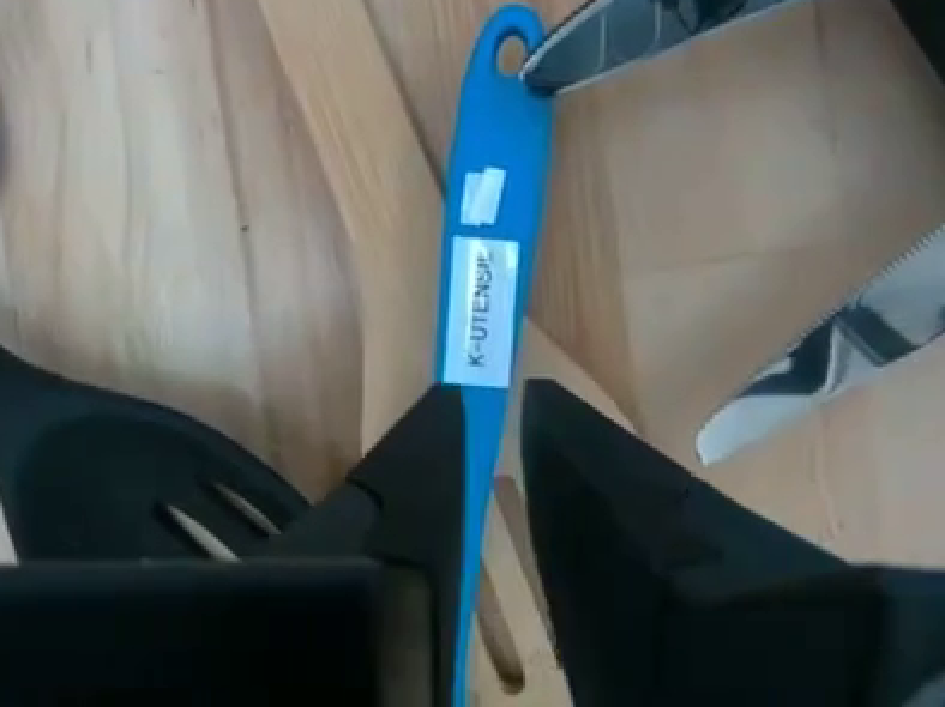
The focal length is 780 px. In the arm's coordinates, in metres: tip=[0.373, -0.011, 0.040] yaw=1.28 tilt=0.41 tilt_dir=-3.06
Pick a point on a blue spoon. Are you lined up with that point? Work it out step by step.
Blue spoon: pixel (478, 312)
Where the gripper would land: (516, 384)
Error right in the picture ~ -0.005 m
Error up in the picture ~ 0.014 m
Picture right, in the arm's axes = (cos(yaw), sin(yaw)) = (cos(1.28), sin(1.28)) = (0.287, 0.958)
Picture up, in the arm's axes = (-sin(yaw), cos(yaw)) = (-0.958, 0.287)
Move = error right * picture right + error up * picture up = -0.005 * (0.287, 0.958) + 0.014 * (-0.958, 0.287) = (-0.015, -0.001) m
Goal = tip + move = (0.373, -0.011) + (-0.015, -0.001) = (0.358, -0.012) m
Length of the move = sqrt((-0.015)**2 + (-0.001)**2) = 0.015 m
Lined up (within 0.02 m)? 0.015 < 0.02, so yes
